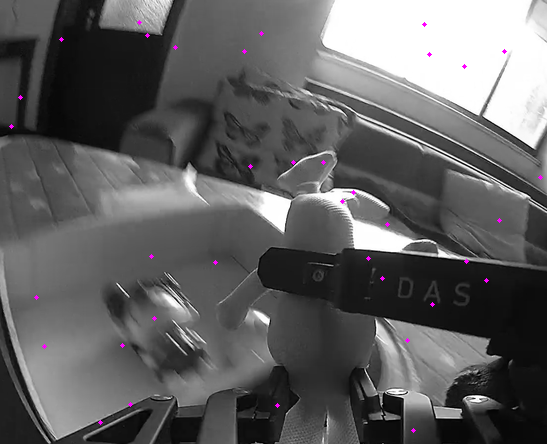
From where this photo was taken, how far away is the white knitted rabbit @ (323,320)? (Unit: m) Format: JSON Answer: {"answer_m": 0.12}
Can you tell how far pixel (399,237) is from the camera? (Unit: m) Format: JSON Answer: {"answer_m": 0.64}
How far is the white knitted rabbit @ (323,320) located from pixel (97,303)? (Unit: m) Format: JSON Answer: {"answer_m": 0.25}
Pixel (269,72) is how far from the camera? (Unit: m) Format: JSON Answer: {"answer_m": 1.82}
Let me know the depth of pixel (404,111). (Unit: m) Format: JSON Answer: {"answer_m": 2.34}
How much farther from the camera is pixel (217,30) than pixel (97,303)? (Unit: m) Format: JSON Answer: {"answer_m": 1.44}
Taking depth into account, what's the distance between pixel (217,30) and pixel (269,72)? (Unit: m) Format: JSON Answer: {"answer_m": 0.37}
